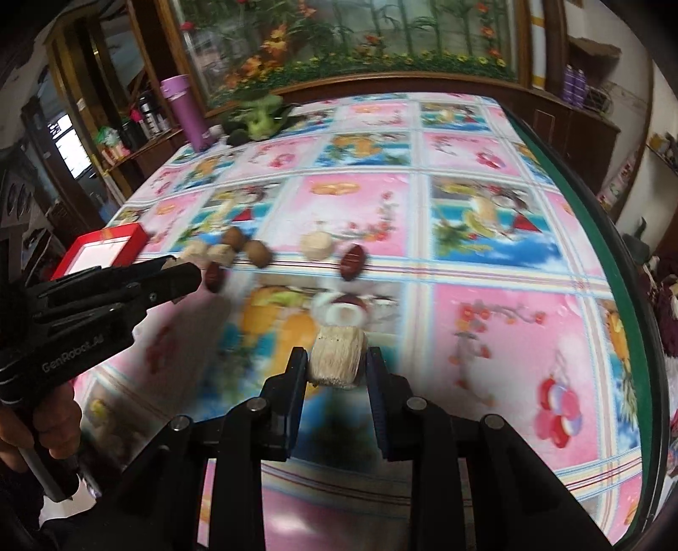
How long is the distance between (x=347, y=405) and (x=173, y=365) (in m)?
0.133

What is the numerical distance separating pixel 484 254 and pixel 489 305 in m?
0.047

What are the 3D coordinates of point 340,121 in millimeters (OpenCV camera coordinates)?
(8, -303, 410)

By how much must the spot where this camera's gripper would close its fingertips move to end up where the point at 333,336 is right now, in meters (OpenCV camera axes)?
(-0.002, -0.014, -0.012)

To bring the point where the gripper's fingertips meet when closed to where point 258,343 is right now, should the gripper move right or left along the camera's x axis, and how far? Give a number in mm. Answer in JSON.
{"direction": "left", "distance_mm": 52}

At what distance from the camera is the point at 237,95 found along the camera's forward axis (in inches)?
42.04

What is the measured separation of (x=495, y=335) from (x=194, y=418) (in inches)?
7.79

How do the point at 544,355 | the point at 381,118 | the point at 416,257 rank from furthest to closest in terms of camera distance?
the point at 381,118, the point at 416,257, the point at 544,355

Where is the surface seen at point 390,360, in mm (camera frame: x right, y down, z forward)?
(31, 42, 143)

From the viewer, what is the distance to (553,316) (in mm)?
132

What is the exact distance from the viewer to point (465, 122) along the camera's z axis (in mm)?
341

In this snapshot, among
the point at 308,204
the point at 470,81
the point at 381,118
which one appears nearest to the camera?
the point at 308,204

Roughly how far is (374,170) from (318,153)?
10.3cm

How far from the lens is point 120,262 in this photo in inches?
9.62

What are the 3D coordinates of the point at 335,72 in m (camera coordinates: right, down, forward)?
(-0.003, -1.037, 0.954)

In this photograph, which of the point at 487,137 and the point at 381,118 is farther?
the point at 381,118

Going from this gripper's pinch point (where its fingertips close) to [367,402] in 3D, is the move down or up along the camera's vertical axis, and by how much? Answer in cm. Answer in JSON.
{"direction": "down", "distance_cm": 2.6}

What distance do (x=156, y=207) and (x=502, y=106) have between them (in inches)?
27.71

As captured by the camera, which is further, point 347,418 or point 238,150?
point 238,150

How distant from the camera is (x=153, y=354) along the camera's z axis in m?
0.172

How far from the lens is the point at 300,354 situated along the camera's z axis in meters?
0.111

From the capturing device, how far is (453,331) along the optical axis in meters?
0.145

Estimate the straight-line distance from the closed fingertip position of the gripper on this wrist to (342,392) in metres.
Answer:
0.023

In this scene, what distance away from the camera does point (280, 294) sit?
0.188m

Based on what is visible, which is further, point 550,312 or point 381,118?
point 381,118

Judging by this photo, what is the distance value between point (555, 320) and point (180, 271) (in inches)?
9.27

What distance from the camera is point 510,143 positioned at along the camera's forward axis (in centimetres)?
28.5
